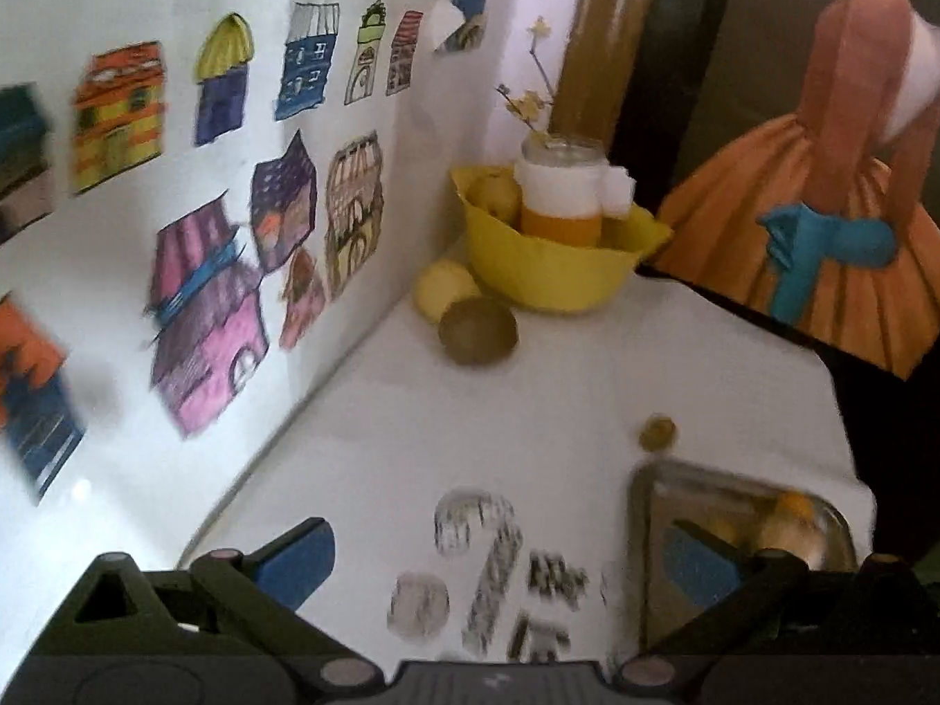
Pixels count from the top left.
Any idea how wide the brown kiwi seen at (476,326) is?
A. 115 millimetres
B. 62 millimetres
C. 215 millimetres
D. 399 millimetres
B. 62 millimetres
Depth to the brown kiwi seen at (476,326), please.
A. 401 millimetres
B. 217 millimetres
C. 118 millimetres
A. 401 millimetres
